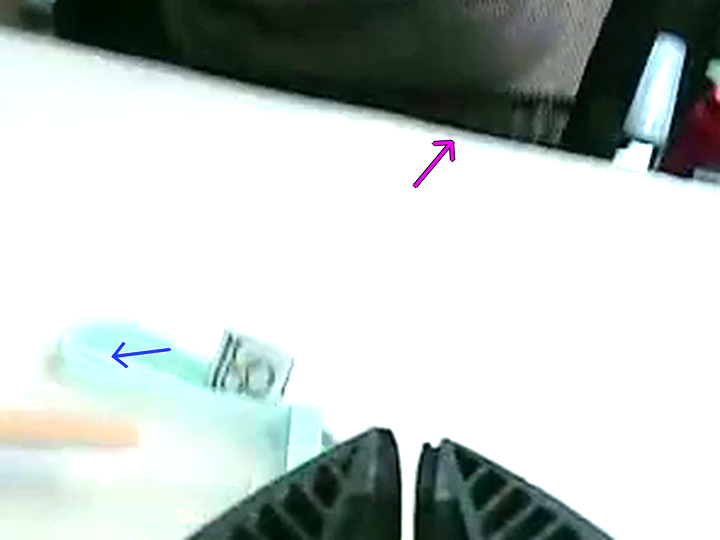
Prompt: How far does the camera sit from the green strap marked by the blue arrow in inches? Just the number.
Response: 16.5

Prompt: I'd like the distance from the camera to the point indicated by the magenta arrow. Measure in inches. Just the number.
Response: 22.4

